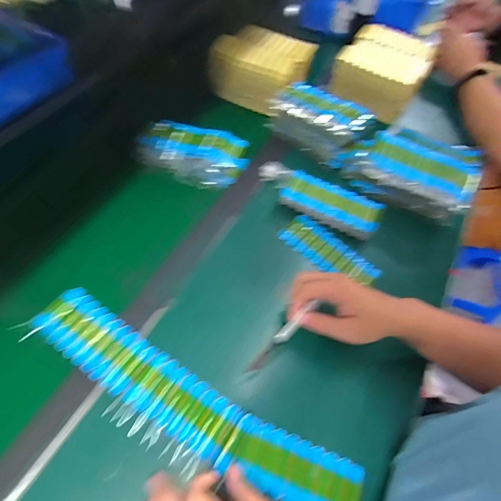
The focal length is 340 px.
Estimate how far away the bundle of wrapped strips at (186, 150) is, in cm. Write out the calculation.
Edge pixels: (137, 142), (249, 163)
Physical size ≈ 20.2 cm
Size in the image = √((249 − 137)² + (163 − 142)²) = 114 px
Depth = focal length × physical size / size in the image = 340 × 20.2 / 114 = 60.2 cm
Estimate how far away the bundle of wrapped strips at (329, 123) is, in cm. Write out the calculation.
Edge pixels: (279, 93), (355, 142)
Physical size ≈ 17.0 cm
Size in the image = √((355 − 279)² + (142 − 93)²) = 90 px
Depth = focal length × physical size / size in the image = 340 × 17.0 / 90 = 64.2 cm
